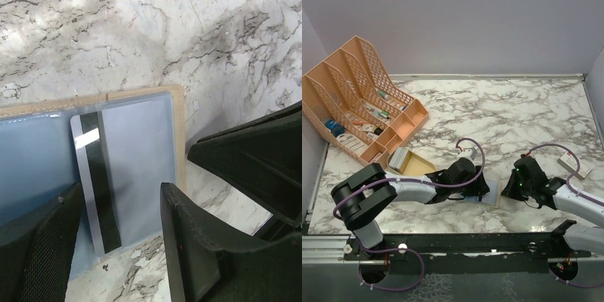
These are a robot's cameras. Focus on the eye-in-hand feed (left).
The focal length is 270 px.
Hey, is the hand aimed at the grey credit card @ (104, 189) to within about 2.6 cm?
yep
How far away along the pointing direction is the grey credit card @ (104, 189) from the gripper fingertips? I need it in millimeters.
6
